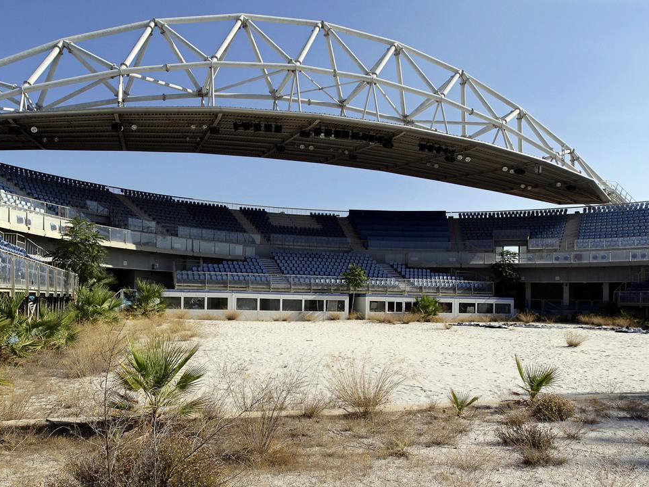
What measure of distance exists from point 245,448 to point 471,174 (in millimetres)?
45041

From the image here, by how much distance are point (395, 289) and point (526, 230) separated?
18.9m

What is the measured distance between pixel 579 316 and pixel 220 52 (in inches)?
1095

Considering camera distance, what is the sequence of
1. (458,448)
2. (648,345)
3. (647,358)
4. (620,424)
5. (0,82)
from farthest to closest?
(0,82) → (648,345) → (647,358) → (620,424) → (458,448)

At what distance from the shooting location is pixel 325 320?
33081 mm

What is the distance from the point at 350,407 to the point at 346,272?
90.7 feet

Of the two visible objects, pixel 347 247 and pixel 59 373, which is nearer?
pixel 59 373

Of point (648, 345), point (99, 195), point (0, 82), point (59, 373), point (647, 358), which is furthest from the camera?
point (99, 195)

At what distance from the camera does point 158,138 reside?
122ft

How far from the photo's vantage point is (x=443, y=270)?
4790cm

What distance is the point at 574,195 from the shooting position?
53174mm

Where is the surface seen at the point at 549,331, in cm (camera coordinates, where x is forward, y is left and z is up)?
(2580, -1051, -414)

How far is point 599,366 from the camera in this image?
14.1 metres

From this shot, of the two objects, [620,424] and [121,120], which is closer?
[620,424]

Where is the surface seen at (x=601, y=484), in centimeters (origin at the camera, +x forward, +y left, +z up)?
(534, -267, -233)

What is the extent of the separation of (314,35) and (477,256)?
72.6ft

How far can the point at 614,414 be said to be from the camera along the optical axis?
8532 mm

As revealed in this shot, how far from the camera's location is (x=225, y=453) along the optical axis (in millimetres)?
5078

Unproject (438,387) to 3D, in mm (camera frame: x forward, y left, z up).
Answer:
(10641, -2218, -2822)

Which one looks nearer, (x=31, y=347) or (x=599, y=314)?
(x=31, y=347)

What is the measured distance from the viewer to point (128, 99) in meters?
30.7

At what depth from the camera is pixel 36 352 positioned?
37.0ft

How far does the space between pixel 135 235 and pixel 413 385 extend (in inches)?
1086
